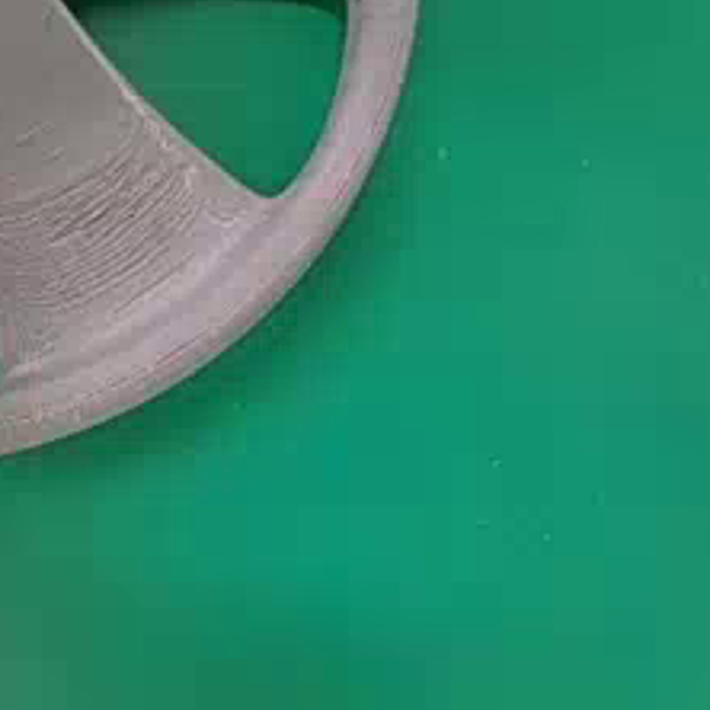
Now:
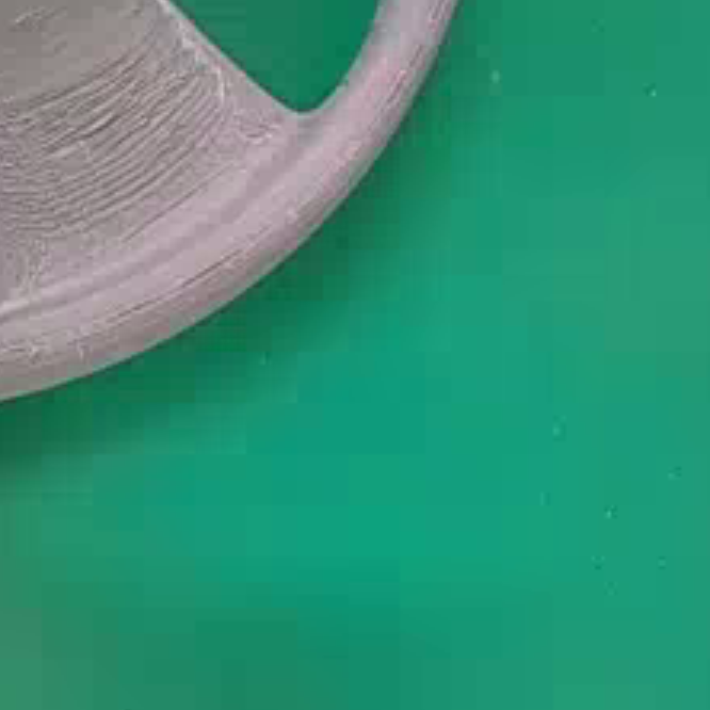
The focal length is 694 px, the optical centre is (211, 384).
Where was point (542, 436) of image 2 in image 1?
[487, 466]
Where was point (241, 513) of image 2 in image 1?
[223, 536]
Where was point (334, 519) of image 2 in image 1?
[303, 541]
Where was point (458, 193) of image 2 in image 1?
[412, 255]
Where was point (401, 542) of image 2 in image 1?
[362, 560]
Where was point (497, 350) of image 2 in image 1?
[447, 391]
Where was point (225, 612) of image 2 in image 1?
[209, 622]
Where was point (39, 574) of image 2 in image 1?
[50, 590]
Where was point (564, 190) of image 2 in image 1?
[507, 250]
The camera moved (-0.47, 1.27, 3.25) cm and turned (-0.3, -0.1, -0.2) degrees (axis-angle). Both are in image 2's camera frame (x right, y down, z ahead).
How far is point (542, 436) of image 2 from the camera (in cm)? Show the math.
In image 1: (487, 466)
Lens distortion: small
With the camera's turn undone = (487, 466) rotated by (0.3, 0.1, 0.2) degrees = (488, 463)
Disparity in x = 488 − 542 = -54 px
Pixels from centre = 488 − 211 = 277 px
Depth = (focal length × move right − pixels from centre × move ahead) / disparity = (694 × (-0.47) − 277 × 3.25) / (-54) = (-326.18 − 900.25) / (-54) = -1226.43 / (-54) = 22.7 cm
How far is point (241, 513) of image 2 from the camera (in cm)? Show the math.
In image 1: (223, 536)
Lens distortion: small
With the camera's turn undone = (223, 536) rotated by (0.3, 0.1, 0.2) degrees = (224, 532)
Disparity in y = 532 − 513 = 19 px
Pixels from centre = 532 − 384 = 148 px
Depth = (focal length × move down − pixels from centre × move ahead) / disparity = (694 × 1.27 − 148 × 3.25) / 19 = (881.38 − 481) / 19 = 400.38 / 19 = 21.1 cm
